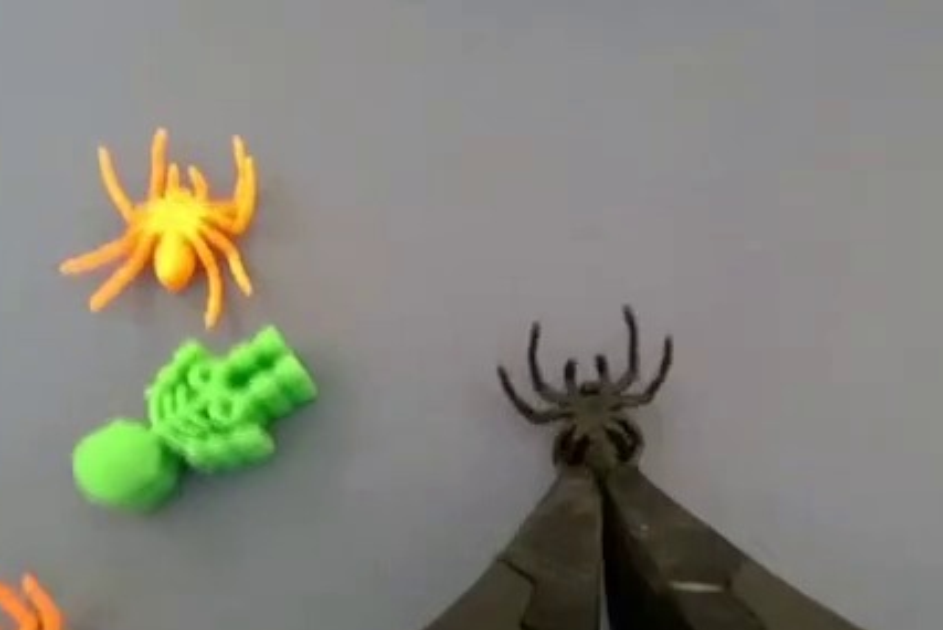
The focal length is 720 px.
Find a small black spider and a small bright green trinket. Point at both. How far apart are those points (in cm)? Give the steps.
Small black spider: pixel (599, 443), depth ≈ 11.1 cm
Small bright green trinket: pixel (215, 399), depth ≈ 10.6 cm
Offset in the image plane ≈ 5.7 cm
Depth offset = 11.1 - 10.6 = 0.5 cm
Straight-line distance = sqrt(offset in the image plane^2 + depth offset^2) = sqrt(5.7^2 + 0.5^2) = 5.7 cm
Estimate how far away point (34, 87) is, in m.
0.13
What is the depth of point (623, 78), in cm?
13.7
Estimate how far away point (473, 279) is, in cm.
12.5
